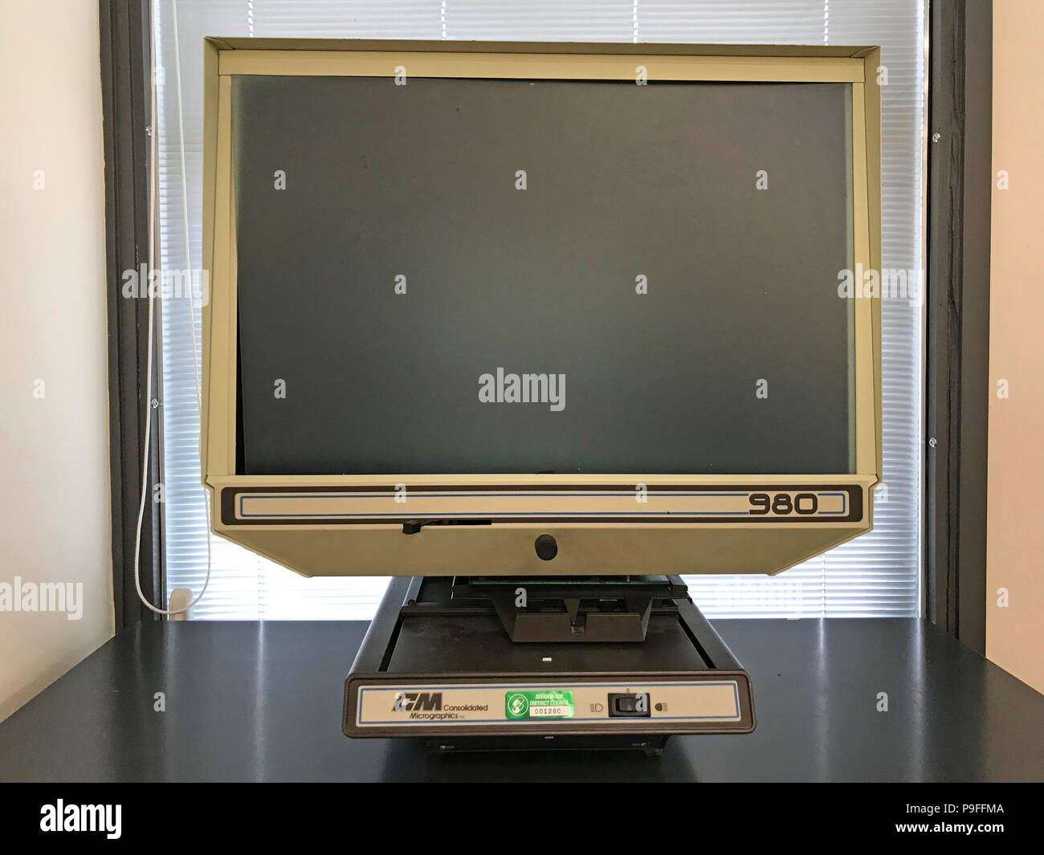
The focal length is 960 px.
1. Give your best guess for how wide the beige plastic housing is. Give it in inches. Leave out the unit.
20
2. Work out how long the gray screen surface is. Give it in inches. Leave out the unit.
18
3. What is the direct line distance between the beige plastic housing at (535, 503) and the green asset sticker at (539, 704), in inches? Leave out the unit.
6
